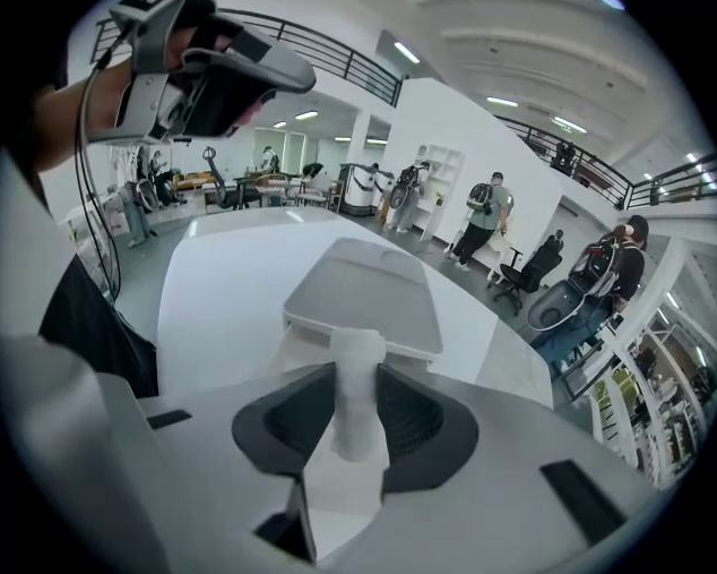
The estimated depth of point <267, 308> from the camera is 0.9 feet.
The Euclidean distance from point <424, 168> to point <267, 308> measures 12.5 feet.
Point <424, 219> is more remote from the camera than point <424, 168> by 2.1 feet.
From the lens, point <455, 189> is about 9.2 feet away.
